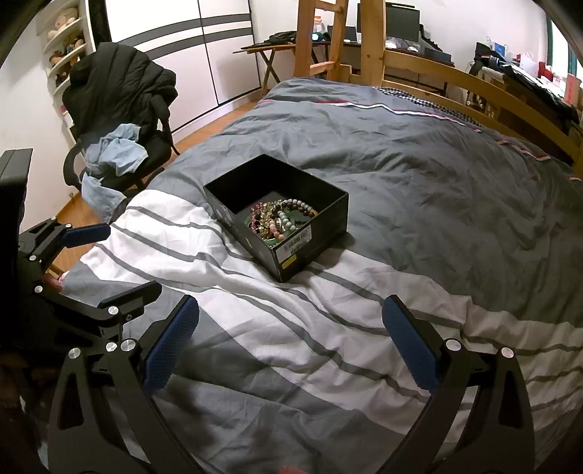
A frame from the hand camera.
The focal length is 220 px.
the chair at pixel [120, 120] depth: 857 millimetres
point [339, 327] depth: 225 millimetres
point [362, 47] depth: 648 millimetres
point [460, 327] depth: 208 millimetres
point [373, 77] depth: 729 millimetres
